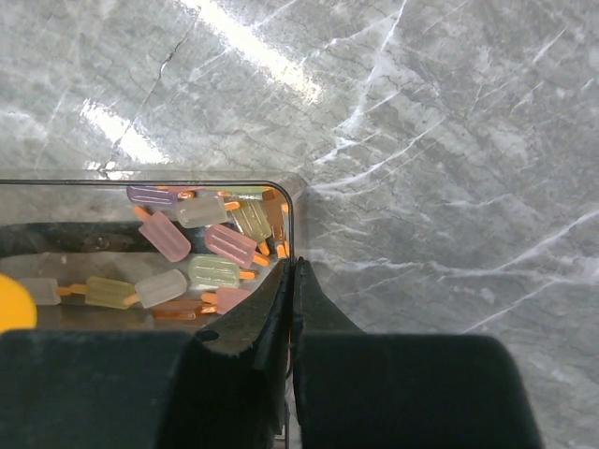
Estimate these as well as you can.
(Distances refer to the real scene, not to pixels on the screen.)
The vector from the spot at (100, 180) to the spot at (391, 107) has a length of 0.15 m.
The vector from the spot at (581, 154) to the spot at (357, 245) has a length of 0.11 m.
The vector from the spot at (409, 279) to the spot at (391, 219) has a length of 0.03 m.
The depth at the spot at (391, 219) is 0.18 m.
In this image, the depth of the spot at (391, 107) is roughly 0.17 m.
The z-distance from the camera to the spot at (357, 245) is 0.19 m.
